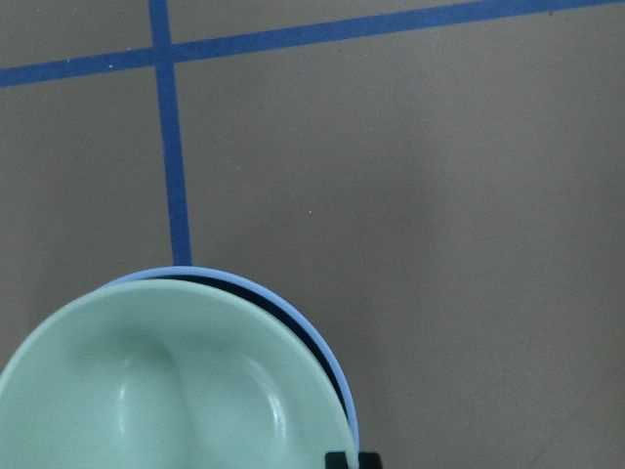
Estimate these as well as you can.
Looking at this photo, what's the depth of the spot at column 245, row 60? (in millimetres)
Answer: I'd estimate 231 millimetres.
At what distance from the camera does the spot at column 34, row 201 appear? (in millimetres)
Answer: I'd say 237 millimetres.
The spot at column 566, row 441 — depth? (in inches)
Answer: Roughly 8.5 inches.
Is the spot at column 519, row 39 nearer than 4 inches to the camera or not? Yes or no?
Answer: No
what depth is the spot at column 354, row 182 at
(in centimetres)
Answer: About 22.6 centimetres.
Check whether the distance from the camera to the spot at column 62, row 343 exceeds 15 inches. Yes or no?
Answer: No
